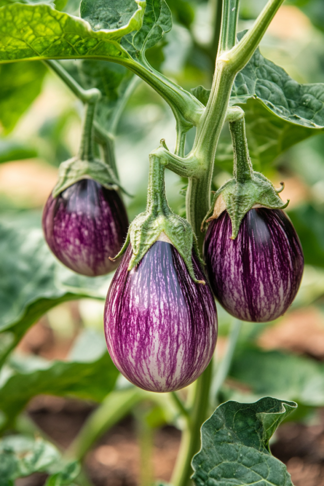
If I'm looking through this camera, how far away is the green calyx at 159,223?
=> The camera is 20.6 inches from the green calyx at 159,223.
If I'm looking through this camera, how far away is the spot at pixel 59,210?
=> The camera is 24.0 inches from the spot at pixel 59,210.
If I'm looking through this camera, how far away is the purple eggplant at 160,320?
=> The camera is 19.9 inches from the purple eggplant at 160,320.
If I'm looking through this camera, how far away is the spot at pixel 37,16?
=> The camera is 19.7 inches from the spot at pixel 37,16.
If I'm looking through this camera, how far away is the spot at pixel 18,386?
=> The camera is 30.6 inches from the spot at pixel 18,386.
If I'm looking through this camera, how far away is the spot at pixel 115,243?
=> The camera is 23.8 inches from the spot at pixel 115,243.
